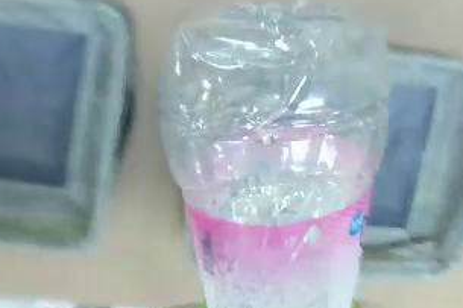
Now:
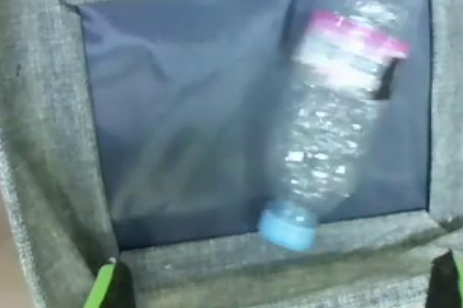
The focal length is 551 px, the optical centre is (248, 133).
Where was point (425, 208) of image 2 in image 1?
[404, 226]
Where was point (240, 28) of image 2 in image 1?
hidden
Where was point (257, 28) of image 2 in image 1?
hidden
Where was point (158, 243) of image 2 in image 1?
hidden
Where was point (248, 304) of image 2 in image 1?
hidden
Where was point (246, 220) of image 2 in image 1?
hidden
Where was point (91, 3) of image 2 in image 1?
hidden
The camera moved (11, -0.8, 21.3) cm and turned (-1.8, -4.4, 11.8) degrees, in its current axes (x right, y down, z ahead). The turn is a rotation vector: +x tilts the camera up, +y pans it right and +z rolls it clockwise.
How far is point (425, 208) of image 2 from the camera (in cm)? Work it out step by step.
Match in image 1: (404, 226)
Lens distortion: too large to triangulate
Depth by eye ≈ 36.0 cm
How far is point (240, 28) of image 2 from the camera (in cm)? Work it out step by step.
Match in image 1: hidden, so can't triangulate
Depth by eye ≈ 31.5 cm
